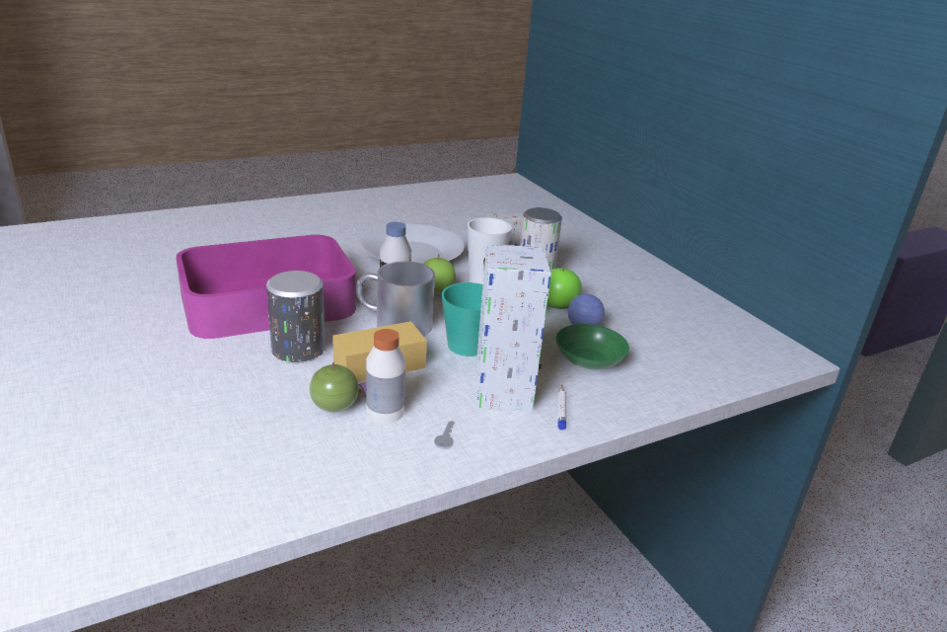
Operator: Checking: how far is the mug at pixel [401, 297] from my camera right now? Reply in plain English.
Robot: Somewhere near 1.045 m.
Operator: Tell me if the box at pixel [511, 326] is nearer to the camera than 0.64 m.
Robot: no
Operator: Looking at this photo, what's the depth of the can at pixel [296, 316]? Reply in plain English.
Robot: It's about 0.965 m away.
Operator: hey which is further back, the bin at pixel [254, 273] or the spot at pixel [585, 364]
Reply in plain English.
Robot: The bin at pixel [254, 273] is deeper.
